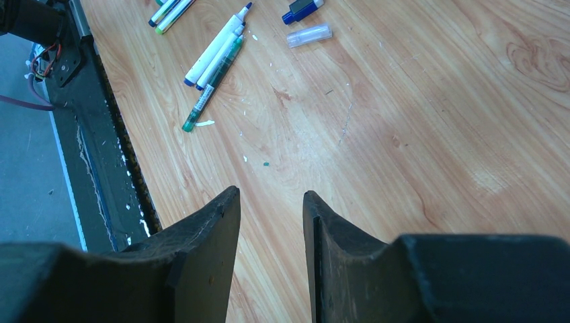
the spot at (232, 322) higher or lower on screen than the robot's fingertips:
Lower
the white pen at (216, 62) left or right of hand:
Left
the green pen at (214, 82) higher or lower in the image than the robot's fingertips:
Higher
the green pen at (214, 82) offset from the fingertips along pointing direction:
17.9 centimeters
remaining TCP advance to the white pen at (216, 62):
19.4 centimeters
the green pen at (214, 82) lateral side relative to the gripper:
Left
